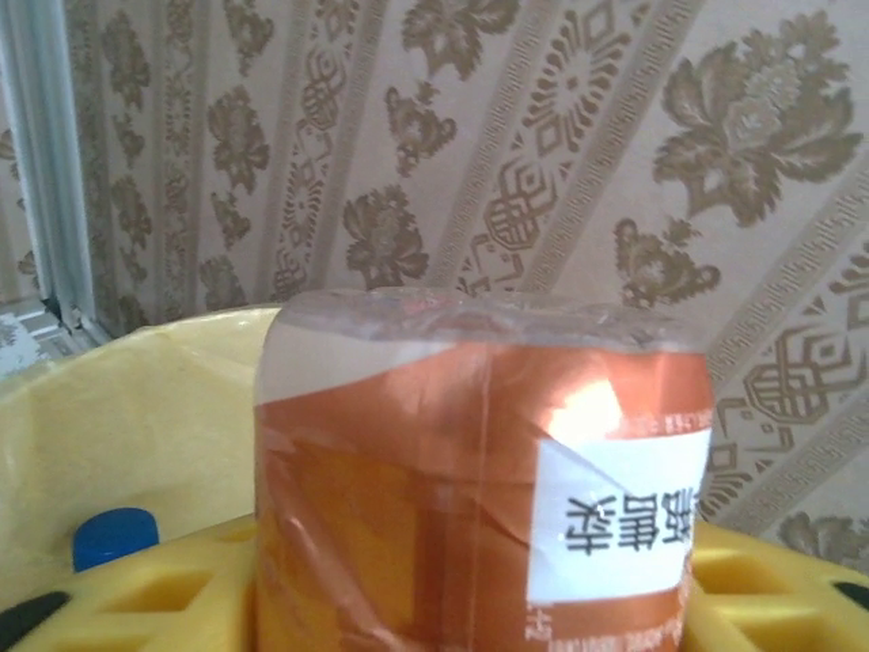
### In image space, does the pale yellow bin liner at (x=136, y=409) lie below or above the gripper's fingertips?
The pale yellow bin liner at (x=136, y=409) appears above the gripper's fingertips in the image.

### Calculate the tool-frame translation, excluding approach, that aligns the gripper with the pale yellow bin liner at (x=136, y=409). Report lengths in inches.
It's 4.7 in left and 1.8 in down.

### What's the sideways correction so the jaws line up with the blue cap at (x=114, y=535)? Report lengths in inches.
It comes to 5.1 in left.

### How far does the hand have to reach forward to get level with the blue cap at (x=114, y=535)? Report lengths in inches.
3.4 in forward.

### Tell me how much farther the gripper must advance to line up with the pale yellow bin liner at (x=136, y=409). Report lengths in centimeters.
I'd say 10.5 cm.

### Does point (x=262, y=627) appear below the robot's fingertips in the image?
Yep.

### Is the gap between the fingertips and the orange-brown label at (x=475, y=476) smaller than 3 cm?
nope

